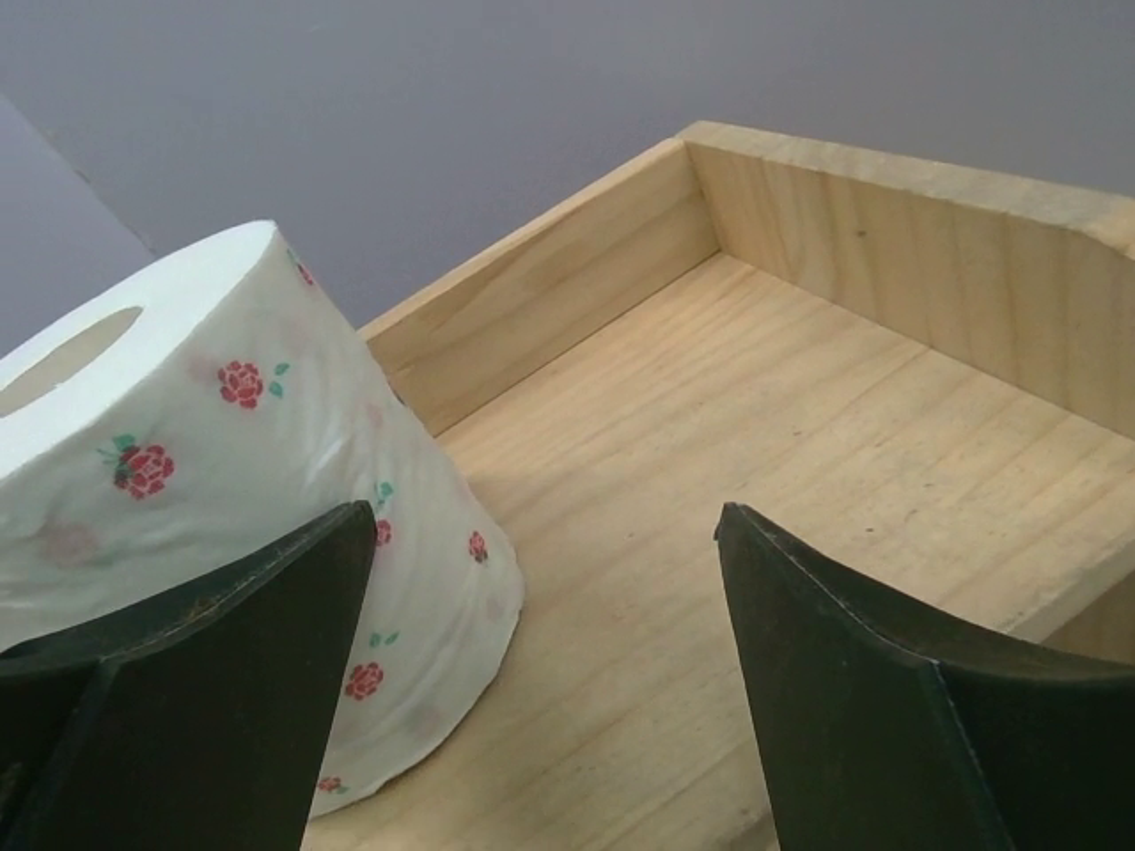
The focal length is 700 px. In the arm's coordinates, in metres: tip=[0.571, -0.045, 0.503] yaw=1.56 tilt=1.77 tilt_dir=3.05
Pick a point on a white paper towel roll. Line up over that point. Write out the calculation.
White paper towel roll: pixel (206, 406)
Going straight down, the gripper lands at: (619, 650)
Gap right in the picture ≈ -0.040 m
Gap up in the picture ≈ -0.009 m, ignoring height (the point only appears above the landing spot because of the viewpoint)
Picture right, in the arm's axes = (cos(yaw), sin(yaw)) = (cos(1.56), sin(1.56)) = (0.011, 1.000)
Picture up, in the arm's axes = (-sin(yaw), cos(yaw)) = (-1.000, 0.011)
Move = gap right × picture right + gap up × picture up = -0.040 × (0.011, 1.000) + (-0.009) × (-1.000, 0.011) = (0.009, -0.040) m
New position = tip + move = (0.571, -0.045) + (0.009, -0.040) = (0.580, -0.085) m
Length of the move = √(0.009² + (-0.040)²) = 0.041 m
Lined up before the move (within 0.02 m)? 0.041 ≥ 0.02, so no
